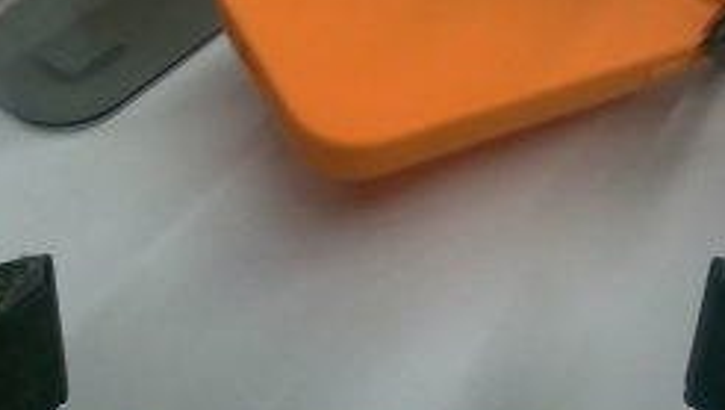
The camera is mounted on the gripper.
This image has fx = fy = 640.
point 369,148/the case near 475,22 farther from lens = the case near 475,22
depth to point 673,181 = 19.0 centimeters
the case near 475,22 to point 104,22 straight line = 12.6 centimeters
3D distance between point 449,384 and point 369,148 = 5.7 centimeters
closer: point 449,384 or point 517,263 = point 449,384
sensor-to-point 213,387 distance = 13.9 centimeters
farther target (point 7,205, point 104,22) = point 104,22
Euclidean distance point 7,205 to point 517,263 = 13.5 centimeters
